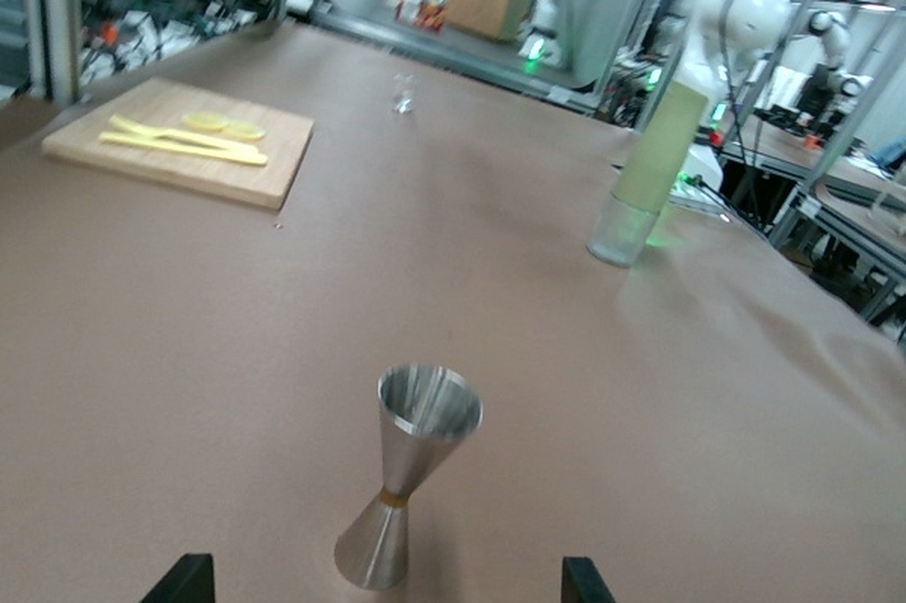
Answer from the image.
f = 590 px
How far sideways must you move the gripper to be aligned with the metal jigger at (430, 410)? [centimeters] Answer in JSON. Use signs: + is right. -> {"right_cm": 1.1}
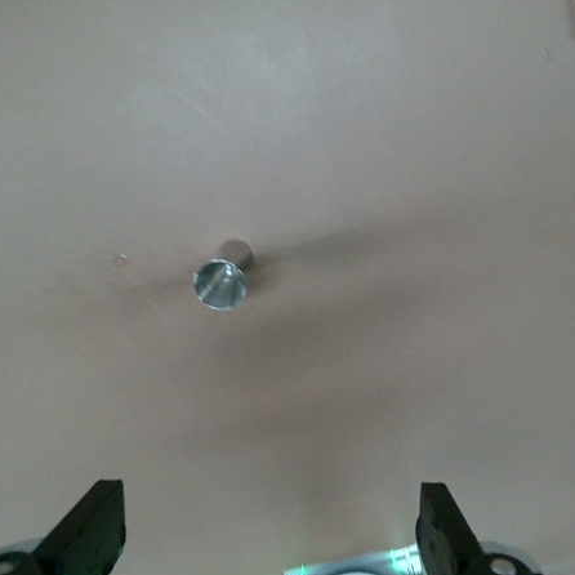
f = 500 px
How far sideways must you move the gripper to be aligned with the metal jigger at (219, 282)? [centimeters] Answer in JSON. Use signs: + is right. -> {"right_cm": -7.1}
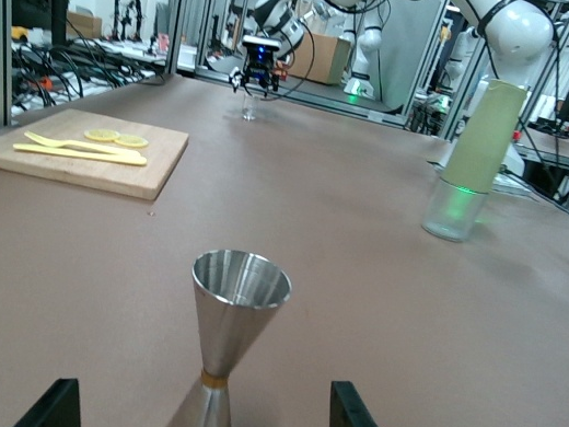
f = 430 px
How far sideways must you move the gripper to be aligned with the jigger? [centimeters] Answer in JSON. Count right as positive. -> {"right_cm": 1.4}
